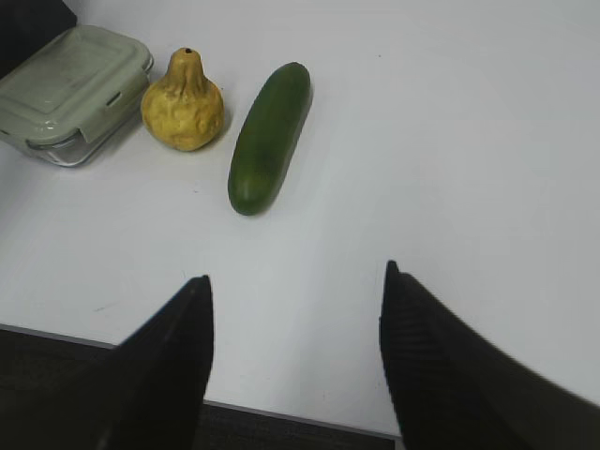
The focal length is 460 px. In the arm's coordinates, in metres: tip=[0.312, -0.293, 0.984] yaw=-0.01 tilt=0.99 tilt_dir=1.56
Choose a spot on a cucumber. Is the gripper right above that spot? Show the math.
Cucumber: at (269, 138)
Spot straight below the gripper: (290, 425)
Offset right in the picture ≈ -0.018 m
Offset up in the picture ≈ 0.222 m
Picture right, in the arm's axes = (cos(yaw), sin(yaw)) = (cos(-0.01), sin(-0.01)) = (1.000, -0.010)
Picture up, in the arm's axes = (-sin(yaw), cos(yaw)) = (0.010, 1.000)
Move = offset right × picture right + offset up × picture up = -0.018 × (1.000, -0.010) + 0.222 × (0.010, 1.000) = (-0.016, 0.222) m
Goal = tip + move = (0.312, -0.293) + (-0.016, 0.222) = (0.296, -0.071) m
Length of the move = √((-0.016)² + 0.222²) = 0.223 m
Lined up (within 0.02 m)? 0.223 ≥ 0.02, so no
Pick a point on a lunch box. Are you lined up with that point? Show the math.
Lunch box: at (70, 91)
Spot straight below the gripper: (290, 425)
Offset right in the picture ≈ -0.189 m
Offset up in the picture ≈ 0.258 m
Picture right, in the arm's axes = (cos(yaw), sin(yaw)) = (cos(-0.01), sin(-0.01)) = (1.000, -0.010)
Picture up, in the arm's axes = (-sin(yaw), cos(yaw)) = (0.010, 1.000)
Move = offset right × picture right + offset up × picture up = -0.189 × (1.000, -0.010) + 0.258 × (0.010, 1.000) = (-0.186, 0.260) m
Goal = tip + move = (0.312, -0.293) + (-0.186, 0.260) = (0.126, -0.033) m
Length of the move = √((-0.186)² + 0.260²) = 0.320 m
Lined up (within 0.02 m)? 0.320 ≥ 0.02, so no
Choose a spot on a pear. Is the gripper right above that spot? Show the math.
Pear: at (183, 102)
Spot straight below the gripper: (290, 425)
Offset right in the picture ≈ -0.092 m
Offset up in the picture ≈ 0.247 m
Picture right, in the arm's axes = (cos(yaw), sin(yaw)) = (cos(-0.01), sin(-0.01)) = (1.000, -0.010)
Picture up, in the arm's axes = (-sin(yaw), cos(yaw)) = (0.010, 1.000)
Move = offset right × picture right + offset up × picture up = -0.092 × (1.000, -0.010) + 0.247 × (0.010, 1.000) = (-0.090, 0.248) m
Goal = tip + move = (0.312, -0.293) + (-0.090, 0.248) = (0.222, -0.045) m
Length of the move = √((-0.090)² + 0.248²) = 0.264 m
Lined up (within 0.02 m)? 0.264 ≥ 0.02, so no
